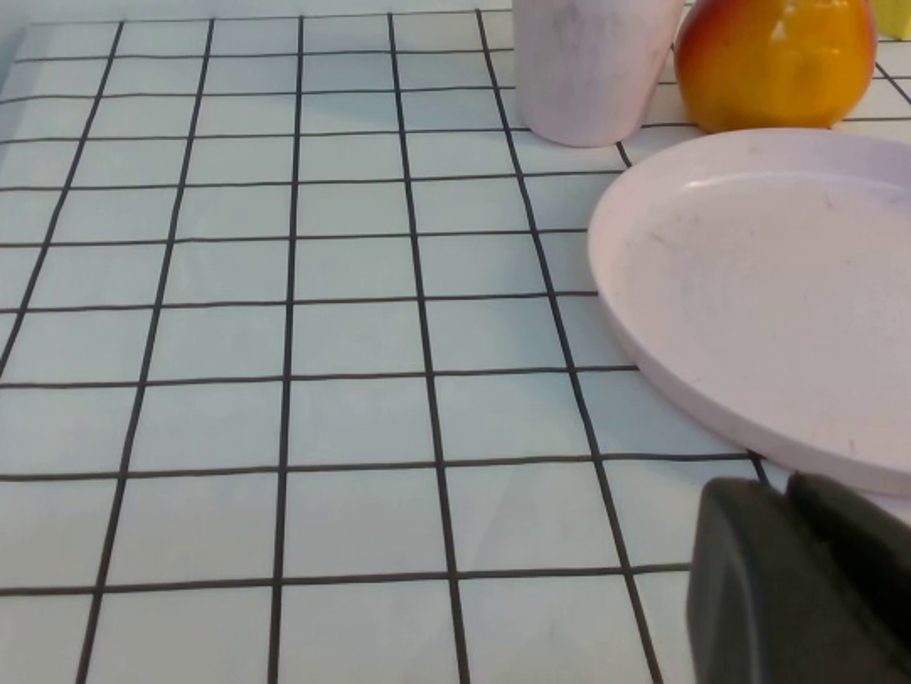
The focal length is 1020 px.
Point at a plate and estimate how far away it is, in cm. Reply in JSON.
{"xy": [755, 255], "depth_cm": 39.1}
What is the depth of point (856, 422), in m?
0.325
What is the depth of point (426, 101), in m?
0.488
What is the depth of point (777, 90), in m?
0.431
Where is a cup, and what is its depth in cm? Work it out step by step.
Pixel: (571, 64)
Endpoints: (514, 26), (677, 26)
Size in pixels = 677 - 514 = 163 px
True size ≈ 6.8 cm
Distance from the camera = focal length * true size / size in pixels = 1020 * 6.8 / 163 = 42.6 cm
